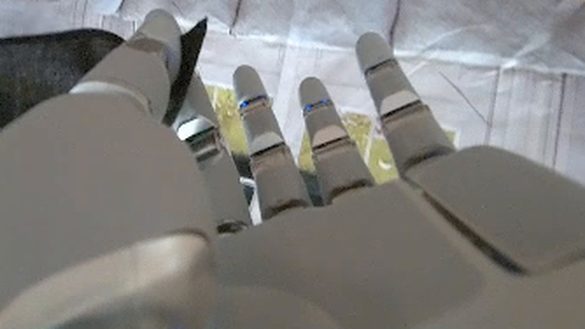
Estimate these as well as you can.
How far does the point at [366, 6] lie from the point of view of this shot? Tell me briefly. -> The distance from the camera to the point at [366, 6] is 428 mm.
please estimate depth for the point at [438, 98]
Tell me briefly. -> From where the picture was taken, the point at [438, 98] is about 406 mm away.
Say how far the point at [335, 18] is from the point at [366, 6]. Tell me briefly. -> distance from the point at [335, 18] to the point at [366, 6] is roughly 35 mm
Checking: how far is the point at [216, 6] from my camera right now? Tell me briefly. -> The point at [216, 6] has a depth from the camera of 469 mm.
